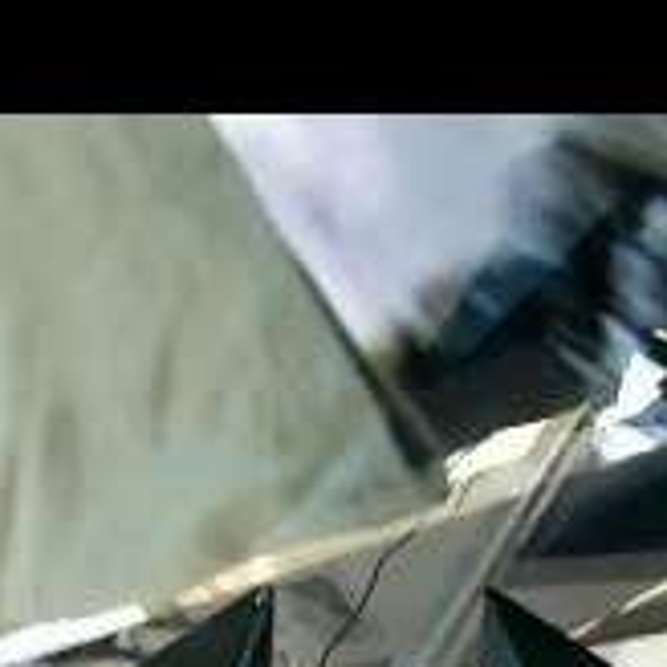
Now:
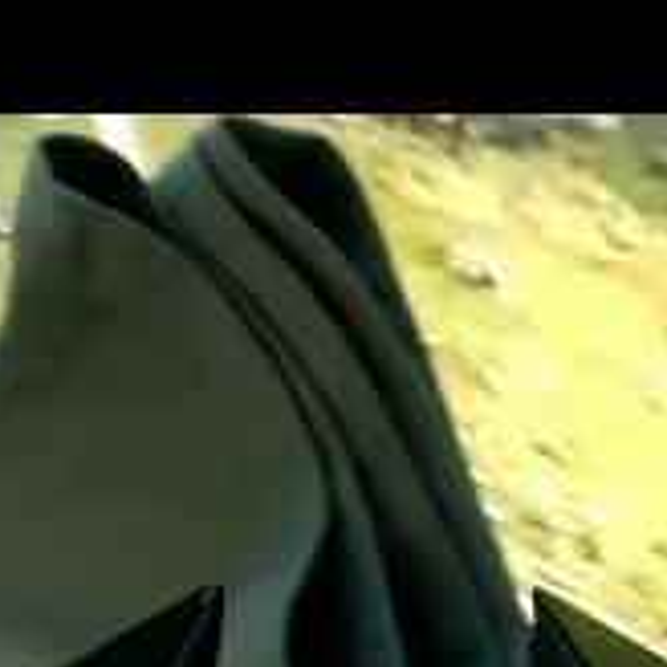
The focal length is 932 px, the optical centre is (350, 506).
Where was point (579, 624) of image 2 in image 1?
on the gripper
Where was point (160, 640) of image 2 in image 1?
on the gripper
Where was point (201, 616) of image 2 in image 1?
on the gripper
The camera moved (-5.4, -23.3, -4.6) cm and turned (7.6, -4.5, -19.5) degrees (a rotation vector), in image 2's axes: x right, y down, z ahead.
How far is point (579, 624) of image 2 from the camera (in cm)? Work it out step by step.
Same point in image 1: it moves with the camera, so can't triangulate
Depth ≈ 14.8 cm
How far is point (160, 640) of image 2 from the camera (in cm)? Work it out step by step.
Same point in image 1: it moves with the camera, so can't triangulate
Depth ≈ 13.9 cm
